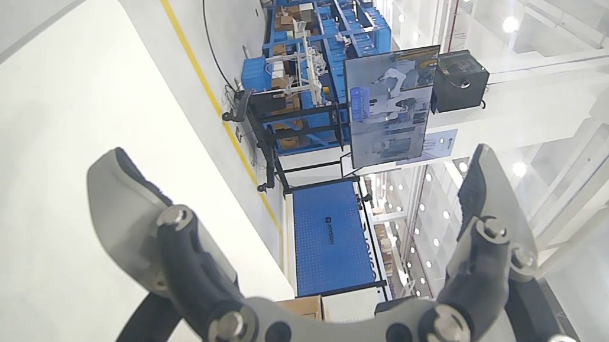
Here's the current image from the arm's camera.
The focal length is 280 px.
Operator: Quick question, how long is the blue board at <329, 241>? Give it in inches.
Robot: 56.8 in
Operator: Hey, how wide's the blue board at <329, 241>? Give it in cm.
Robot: 90.1 cm
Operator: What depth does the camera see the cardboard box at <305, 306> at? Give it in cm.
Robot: 38.1 cm
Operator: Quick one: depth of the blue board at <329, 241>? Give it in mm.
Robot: 3674 mm
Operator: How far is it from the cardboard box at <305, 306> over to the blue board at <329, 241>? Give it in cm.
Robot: 348.2 cm
